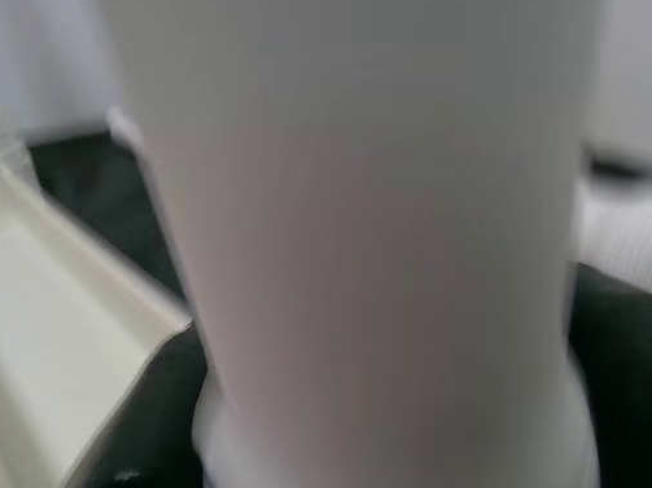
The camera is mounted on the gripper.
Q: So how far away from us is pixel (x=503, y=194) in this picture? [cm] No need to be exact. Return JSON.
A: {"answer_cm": 6}
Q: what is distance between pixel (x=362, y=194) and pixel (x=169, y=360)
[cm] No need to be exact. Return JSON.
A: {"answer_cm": 3}
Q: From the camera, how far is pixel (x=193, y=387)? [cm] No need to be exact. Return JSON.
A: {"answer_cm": 6}
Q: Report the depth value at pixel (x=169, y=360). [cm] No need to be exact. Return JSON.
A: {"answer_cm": 7}
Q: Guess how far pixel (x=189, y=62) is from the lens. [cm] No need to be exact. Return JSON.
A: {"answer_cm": 6}
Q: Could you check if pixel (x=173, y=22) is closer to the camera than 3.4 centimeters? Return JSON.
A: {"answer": false}
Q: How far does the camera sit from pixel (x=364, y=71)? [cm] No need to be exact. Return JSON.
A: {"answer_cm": 5}
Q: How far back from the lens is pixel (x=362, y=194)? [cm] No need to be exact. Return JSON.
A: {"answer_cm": 6}
